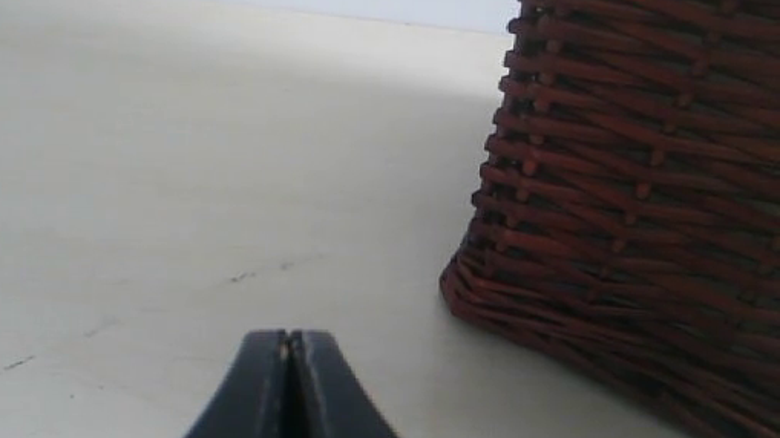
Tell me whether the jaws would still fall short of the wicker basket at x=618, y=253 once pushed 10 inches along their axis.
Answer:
No.
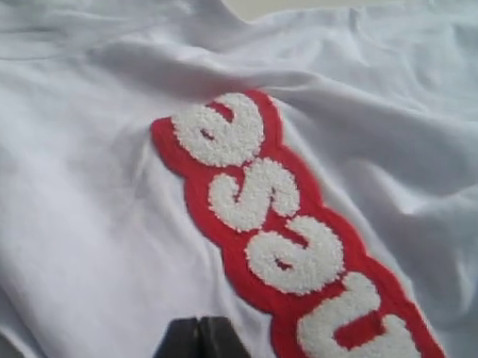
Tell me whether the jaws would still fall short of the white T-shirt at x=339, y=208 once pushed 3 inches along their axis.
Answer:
Yes.
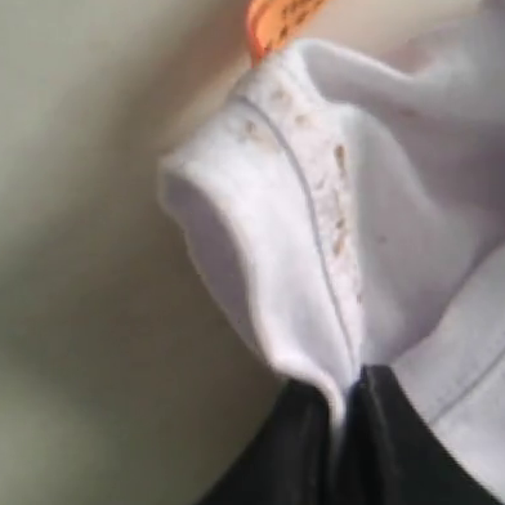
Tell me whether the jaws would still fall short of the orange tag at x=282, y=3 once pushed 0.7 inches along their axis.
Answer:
Yes.
